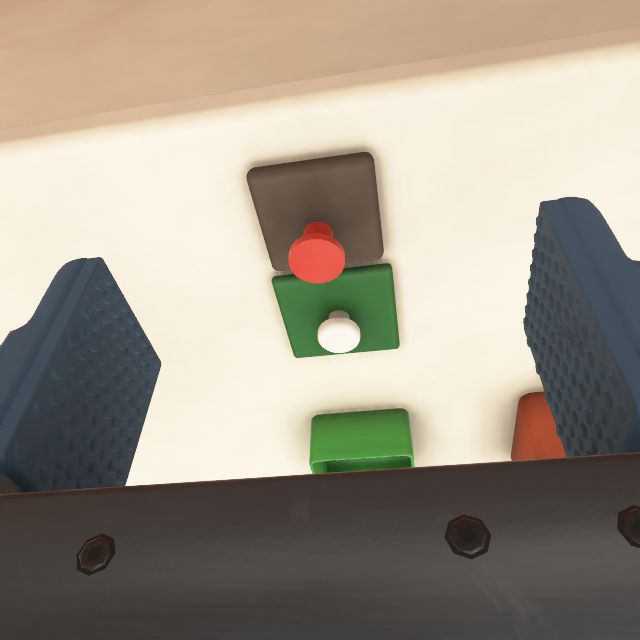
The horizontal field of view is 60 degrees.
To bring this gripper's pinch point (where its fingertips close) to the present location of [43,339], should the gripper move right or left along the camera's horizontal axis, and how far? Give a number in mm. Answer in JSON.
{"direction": "left", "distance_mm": 54}

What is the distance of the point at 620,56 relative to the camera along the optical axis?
0.314 meters

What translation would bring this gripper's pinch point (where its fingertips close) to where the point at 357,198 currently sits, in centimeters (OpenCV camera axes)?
(2.4, -7.5, 23.5)

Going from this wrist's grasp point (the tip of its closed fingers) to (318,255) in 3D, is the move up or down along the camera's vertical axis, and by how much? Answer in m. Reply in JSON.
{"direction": "up", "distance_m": 0.034}

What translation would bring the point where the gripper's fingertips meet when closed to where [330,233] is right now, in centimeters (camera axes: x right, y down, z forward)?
(0.6, -5.1, 23.2)

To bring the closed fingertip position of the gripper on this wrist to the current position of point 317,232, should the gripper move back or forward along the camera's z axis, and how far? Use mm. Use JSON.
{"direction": "forward", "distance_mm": 224}

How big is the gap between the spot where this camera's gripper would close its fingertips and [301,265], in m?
0.220

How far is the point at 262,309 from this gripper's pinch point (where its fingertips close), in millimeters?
333

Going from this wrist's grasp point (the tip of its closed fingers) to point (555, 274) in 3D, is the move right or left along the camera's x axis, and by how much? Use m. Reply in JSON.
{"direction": "right", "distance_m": 0.044}

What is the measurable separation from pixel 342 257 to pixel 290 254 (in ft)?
0.107

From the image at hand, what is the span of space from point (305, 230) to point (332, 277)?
0.037 metres

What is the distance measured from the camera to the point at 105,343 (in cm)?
12.2

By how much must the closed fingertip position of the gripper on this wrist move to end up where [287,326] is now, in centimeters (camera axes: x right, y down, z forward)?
(-2.8, 1.2, 33.2)

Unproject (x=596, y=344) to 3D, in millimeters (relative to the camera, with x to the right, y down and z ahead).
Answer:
(44, 4, 87)

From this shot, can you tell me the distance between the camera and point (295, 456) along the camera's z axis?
0.622 m

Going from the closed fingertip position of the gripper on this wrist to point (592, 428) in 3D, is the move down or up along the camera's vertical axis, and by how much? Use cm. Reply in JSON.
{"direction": "down", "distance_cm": 2.5}

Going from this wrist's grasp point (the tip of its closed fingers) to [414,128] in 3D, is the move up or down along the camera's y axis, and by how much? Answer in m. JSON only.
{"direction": "up", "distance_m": 0.114}

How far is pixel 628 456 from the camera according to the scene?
0.063 m

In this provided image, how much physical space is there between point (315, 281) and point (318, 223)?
39mm

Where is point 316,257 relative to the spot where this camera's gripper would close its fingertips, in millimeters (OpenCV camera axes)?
(-3, -33, 213)
